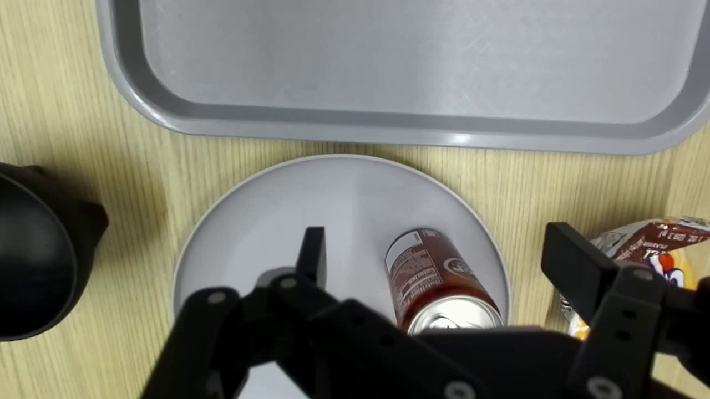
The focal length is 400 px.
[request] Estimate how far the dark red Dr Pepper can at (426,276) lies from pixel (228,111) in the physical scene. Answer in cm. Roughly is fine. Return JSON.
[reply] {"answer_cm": 17}
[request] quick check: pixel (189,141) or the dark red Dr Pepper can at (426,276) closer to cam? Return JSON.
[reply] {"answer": "dark red Dr Pepper can at (426,276)"}
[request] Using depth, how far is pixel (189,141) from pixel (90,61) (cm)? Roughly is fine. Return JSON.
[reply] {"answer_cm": 8}
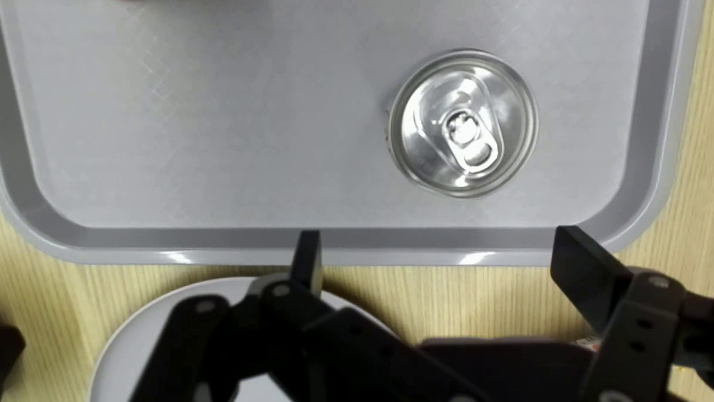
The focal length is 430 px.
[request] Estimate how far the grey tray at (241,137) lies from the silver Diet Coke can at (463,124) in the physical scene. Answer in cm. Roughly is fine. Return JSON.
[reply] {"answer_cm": 16}
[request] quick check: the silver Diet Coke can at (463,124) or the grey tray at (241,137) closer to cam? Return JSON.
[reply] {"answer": "silver Diet Coke can"}
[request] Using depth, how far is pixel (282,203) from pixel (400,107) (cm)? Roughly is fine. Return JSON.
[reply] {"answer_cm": 14}
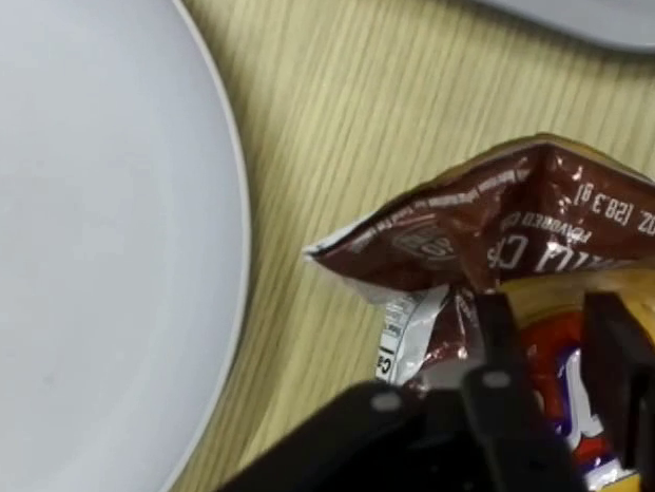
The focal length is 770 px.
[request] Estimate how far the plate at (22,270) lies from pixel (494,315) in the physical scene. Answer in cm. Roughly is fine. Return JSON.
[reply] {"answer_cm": 18}
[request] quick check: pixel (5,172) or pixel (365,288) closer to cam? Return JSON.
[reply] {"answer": "pixel (365,288)"}
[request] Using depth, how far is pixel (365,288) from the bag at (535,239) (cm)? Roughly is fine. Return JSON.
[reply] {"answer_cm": 5}
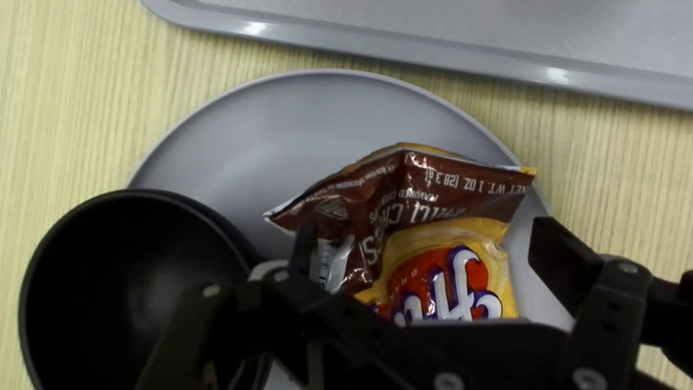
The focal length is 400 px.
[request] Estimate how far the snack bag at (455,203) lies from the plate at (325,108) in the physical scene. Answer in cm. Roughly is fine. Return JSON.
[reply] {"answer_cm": 9}
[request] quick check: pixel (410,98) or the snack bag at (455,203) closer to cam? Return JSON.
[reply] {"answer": "snack bag at (455,203)"}
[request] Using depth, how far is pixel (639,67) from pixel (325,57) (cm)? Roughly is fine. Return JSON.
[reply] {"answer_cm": 16}
